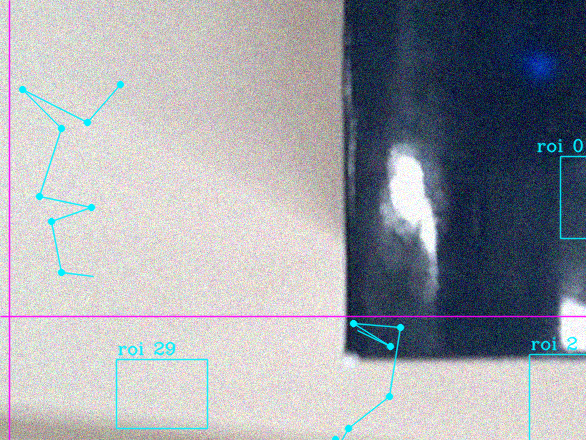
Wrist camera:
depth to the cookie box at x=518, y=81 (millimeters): 102
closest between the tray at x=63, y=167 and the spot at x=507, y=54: spot at x=507, y=54
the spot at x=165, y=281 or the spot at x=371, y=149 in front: spot at x=371, y=149
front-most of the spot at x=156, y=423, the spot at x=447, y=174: spot at x=447, y=174
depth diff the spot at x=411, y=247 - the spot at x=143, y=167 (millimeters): -111
